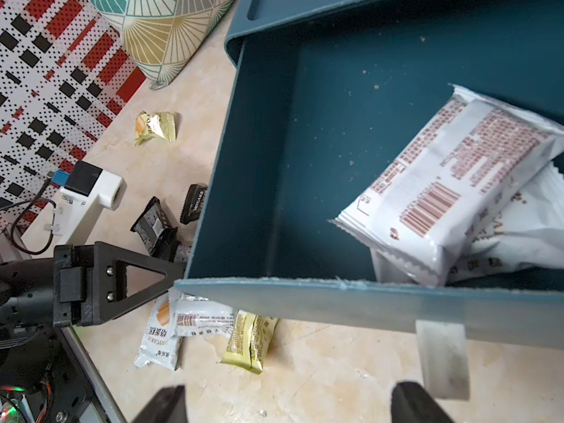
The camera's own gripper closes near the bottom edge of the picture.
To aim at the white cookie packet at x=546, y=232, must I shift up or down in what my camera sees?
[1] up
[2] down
[1]
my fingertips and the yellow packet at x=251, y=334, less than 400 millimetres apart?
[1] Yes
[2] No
[1]
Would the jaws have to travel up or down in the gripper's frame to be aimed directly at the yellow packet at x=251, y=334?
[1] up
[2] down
[2]
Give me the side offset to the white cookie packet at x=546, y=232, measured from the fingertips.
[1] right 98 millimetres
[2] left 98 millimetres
[1]
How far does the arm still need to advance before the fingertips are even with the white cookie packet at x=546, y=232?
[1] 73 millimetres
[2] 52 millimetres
[2]
